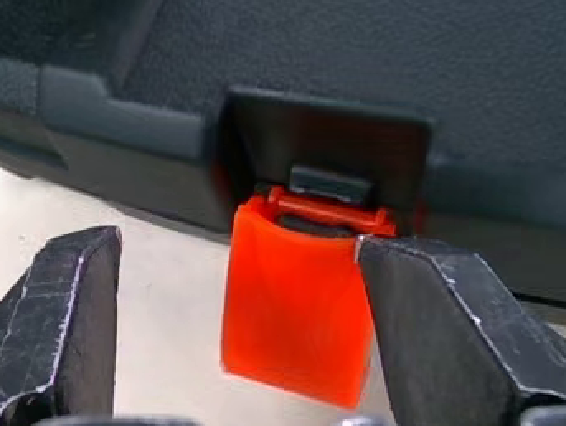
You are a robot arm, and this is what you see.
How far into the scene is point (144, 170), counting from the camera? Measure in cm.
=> 12.1
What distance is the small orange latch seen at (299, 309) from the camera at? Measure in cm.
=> 11.9
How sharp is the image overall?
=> Somewhat soft and blurry
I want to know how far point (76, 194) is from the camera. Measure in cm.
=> 17.5
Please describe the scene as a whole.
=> A gripper with two dark, worn jaws is positioned in front of a black, textured plastic object, possibly a case. A bright orange-red latch hangs from a recess in the black object, between the jaws. The surface beneath is pale and plain.
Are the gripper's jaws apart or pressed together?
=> Apart
